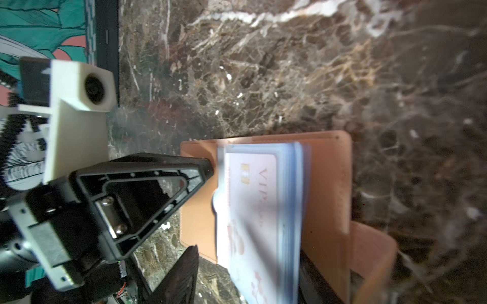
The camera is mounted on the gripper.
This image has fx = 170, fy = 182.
In a copy of this image mirrored top-to-bottom, is the wallet at 329,184 to the left or right of the card at 253,210? Format: JSON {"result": "right"}
When pixel columns are numbered from the left, which object has the smaller column index, the card at 253,210 or the wallet at 329,184? Format: JSON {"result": "the card"}
